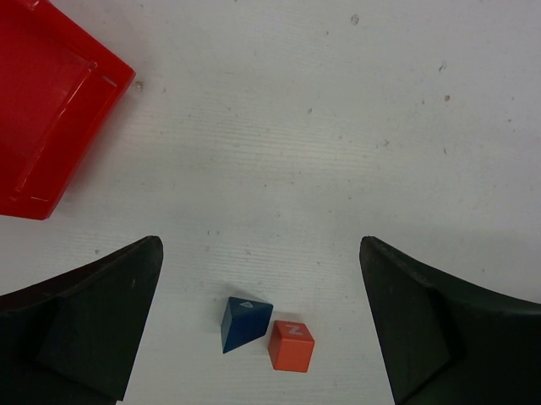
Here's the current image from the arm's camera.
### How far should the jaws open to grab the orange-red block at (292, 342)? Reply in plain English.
For the orange-red block at (292, 342), the width is 3.8 cm.

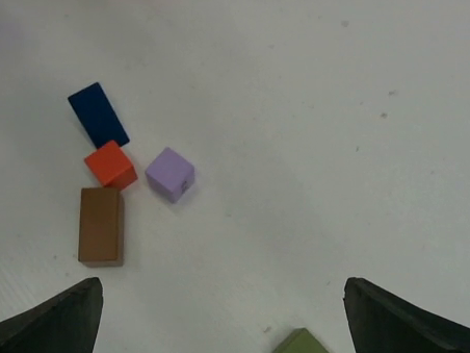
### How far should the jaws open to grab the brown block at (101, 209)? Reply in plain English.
For the brown block at (101, 209), the width is 3.1 cm.

